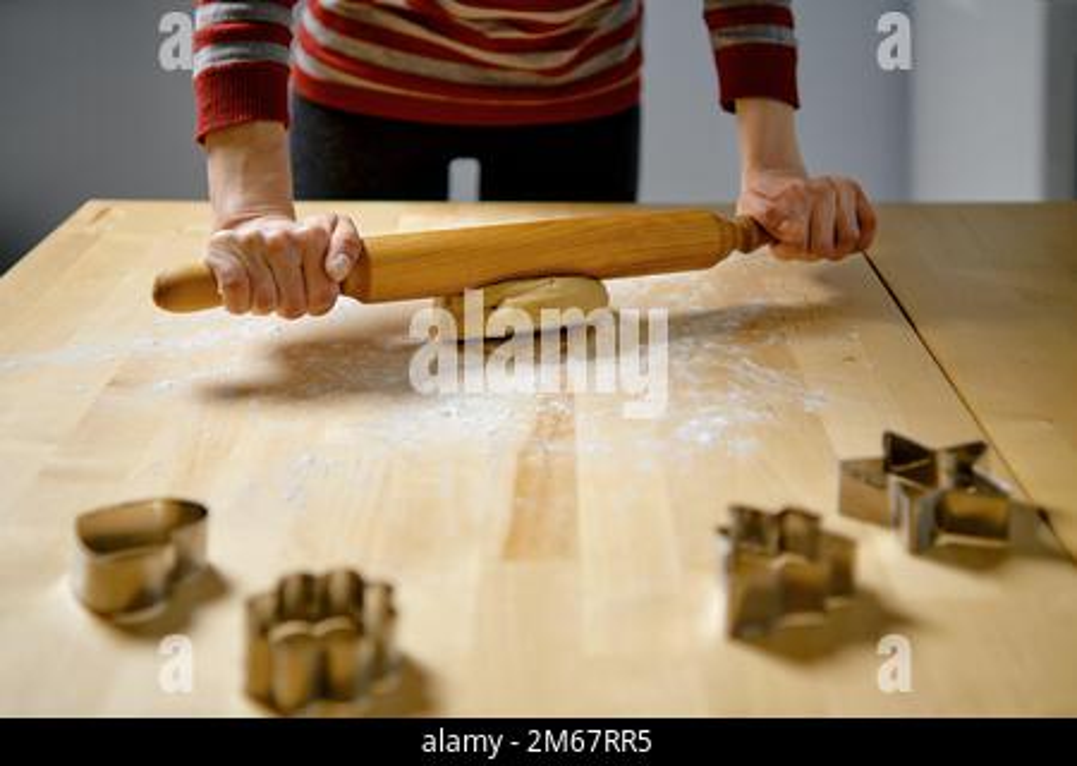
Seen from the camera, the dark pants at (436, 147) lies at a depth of 1.784 meters.
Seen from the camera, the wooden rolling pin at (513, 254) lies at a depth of 1.443 meters.
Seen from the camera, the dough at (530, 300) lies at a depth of 1.442 meters.
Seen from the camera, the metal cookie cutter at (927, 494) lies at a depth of 1.169 meters.
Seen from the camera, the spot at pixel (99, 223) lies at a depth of 1.729 meters.
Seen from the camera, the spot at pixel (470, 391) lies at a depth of 1.362 meters.
